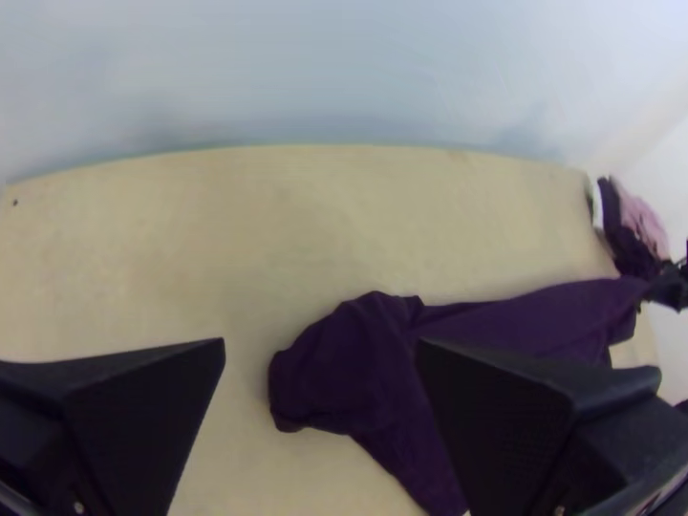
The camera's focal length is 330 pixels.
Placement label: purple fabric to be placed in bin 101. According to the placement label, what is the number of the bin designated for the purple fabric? The designated bin is number 101.
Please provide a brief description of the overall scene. A dark purple piece of fabric lies crumpled on a pale beige surface, with the two black fingers of a gripper visible in the foreground. Further items that look like fabric, in pink and dark tones, are at the right edge. A pale, plain background extends beyond the surface.
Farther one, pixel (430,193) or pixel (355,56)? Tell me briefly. Pixel (430,193).
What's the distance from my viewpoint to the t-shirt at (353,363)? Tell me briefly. Depth: 255 mm.
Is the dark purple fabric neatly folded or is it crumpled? Crumpled, not neatly folded.
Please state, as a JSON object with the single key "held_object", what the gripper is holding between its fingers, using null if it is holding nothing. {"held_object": null}
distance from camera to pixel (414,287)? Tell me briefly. That's 333 mm.
